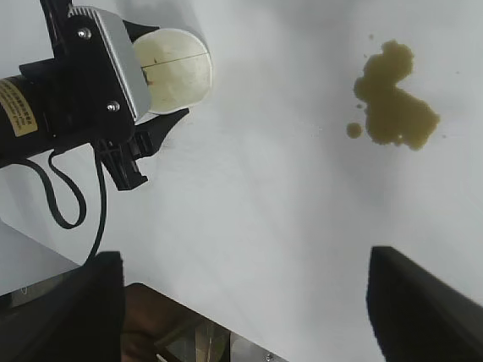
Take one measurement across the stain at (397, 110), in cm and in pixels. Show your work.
Actual span: about 7.2 cm
Opposite edges: (374, 55), (414, 150)
Apparent span = sqrt((414 - 374)^2 + (150 - 55)^2) = 103 px
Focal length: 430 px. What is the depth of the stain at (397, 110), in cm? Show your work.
Distance = focal length * actual span / apparent span = 430 * 7.2 / 103 = 30.1 cm
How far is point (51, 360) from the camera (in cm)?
7.9
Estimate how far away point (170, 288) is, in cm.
47.8
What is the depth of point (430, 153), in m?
0.291
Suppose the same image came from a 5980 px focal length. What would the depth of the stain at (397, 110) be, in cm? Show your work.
Distance = focal length * actual span / apparent span = 5980 * 7.2 / 103 = 418.0 cm
